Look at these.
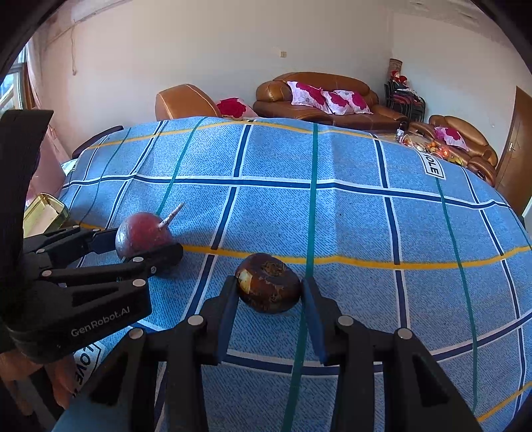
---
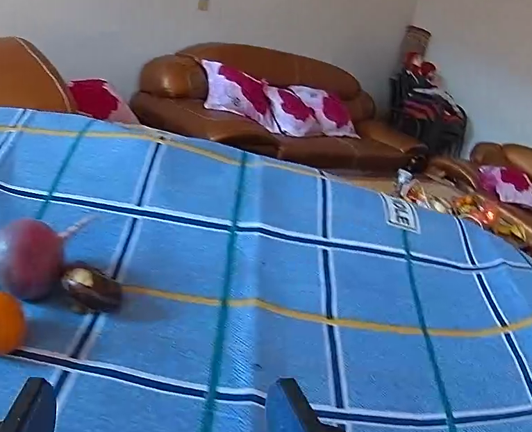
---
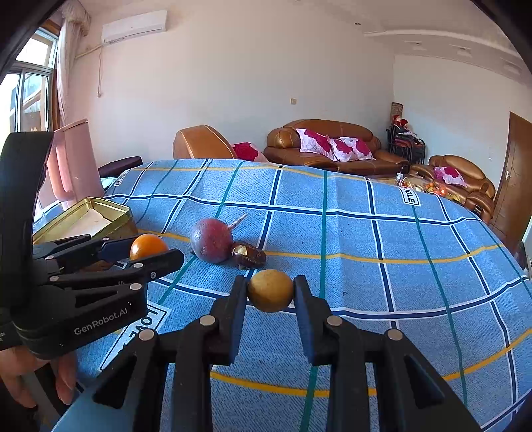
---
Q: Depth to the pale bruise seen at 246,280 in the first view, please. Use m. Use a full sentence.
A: The camera sees the pale bruise seen at 246,280 in the first view at a depth of 0.107 meters.
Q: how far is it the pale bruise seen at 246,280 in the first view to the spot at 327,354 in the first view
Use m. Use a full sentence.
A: A straight line from the pale bruise seen at 246,280 in the first view to the spot at 327,354 in the first view would be 0.060 meters long.
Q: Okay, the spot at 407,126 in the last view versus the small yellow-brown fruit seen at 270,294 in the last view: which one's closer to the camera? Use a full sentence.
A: Weighing the spot at 407,126 in the last view against the small yellow-brown fruit seen at 270,294 in the last view for camera distance, the nearer is the small yellow-brown fruit seen at 270,294 in the last view.
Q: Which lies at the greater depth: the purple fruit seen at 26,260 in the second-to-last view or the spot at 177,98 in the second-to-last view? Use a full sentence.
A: In terms of distance to the camera, between the purple fruit seen at 26,260 in the second-to-last view and the spot at 177,98 in the second-to-last view the larger belongs to the spot at 177,98 in the second-to-last view.
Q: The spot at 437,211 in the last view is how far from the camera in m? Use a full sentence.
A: The distance from the camera to the spot at 437,211 in the last view comes out to 0.265 meters.
